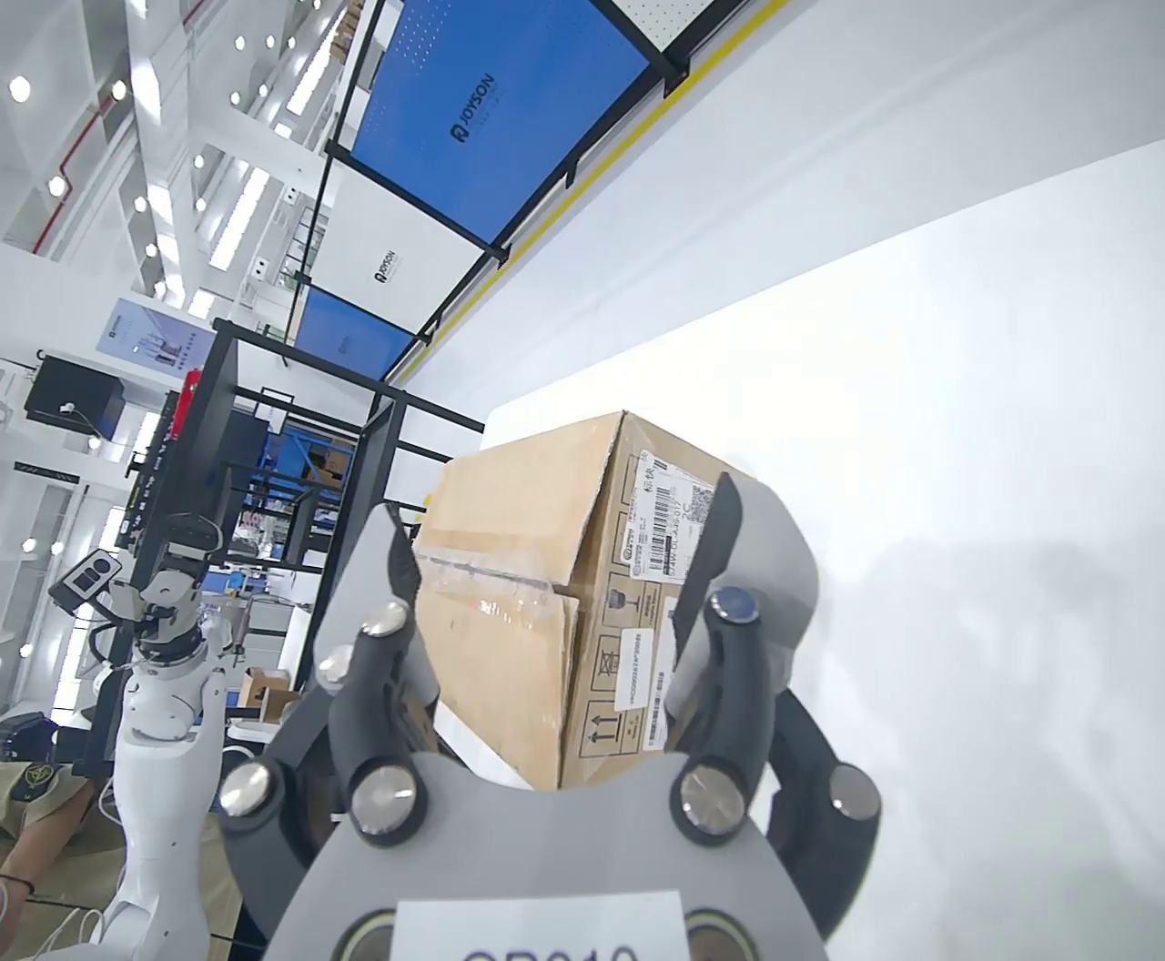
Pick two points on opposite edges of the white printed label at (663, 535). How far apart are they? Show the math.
Physical span ≈ 8.1 cm
Edges: (654, 582), (677, 466)
Span in pixels = √((677 − 654)² + (582 − 466)²) = 118 px
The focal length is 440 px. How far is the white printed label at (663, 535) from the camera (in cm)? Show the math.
Depth = focal length × physical span ÷ span in pixels = 440 × 8.1 ÷ 118 = 30.2 cm
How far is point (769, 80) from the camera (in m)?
1.370
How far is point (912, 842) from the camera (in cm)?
23.3
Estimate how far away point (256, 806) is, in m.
0.063
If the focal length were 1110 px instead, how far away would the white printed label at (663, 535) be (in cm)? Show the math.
Depth = focal length × physical span ÷ span in pixels = 1110 × 8.1 ÷ 118 = 76.2 cm
